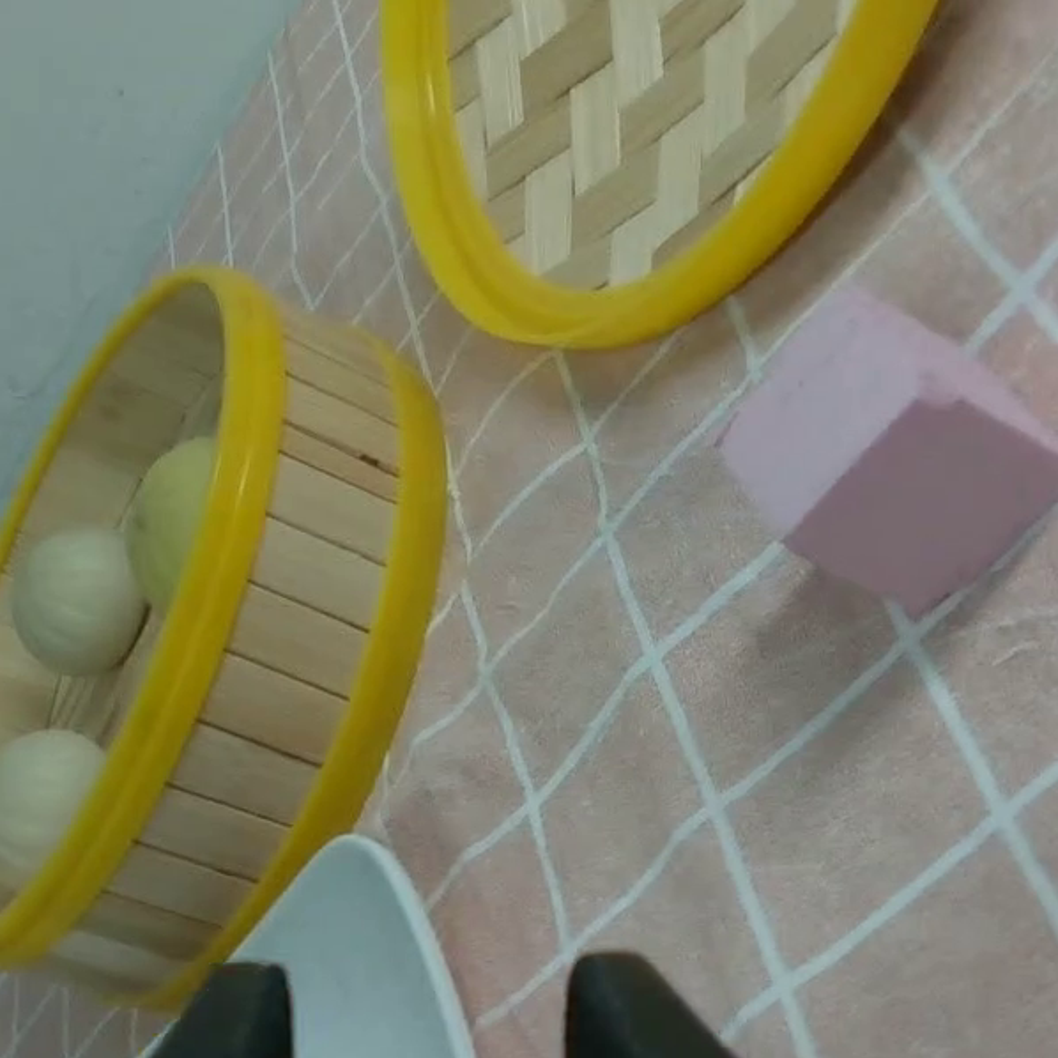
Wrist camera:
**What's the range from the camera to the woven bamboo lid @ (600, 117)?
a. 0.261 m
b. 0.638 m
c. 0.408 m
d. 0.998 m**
c. 0.408 m

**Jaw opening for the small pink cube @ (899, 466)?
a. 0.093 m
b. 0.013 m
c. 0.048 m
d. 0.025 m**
c. 0.048 m

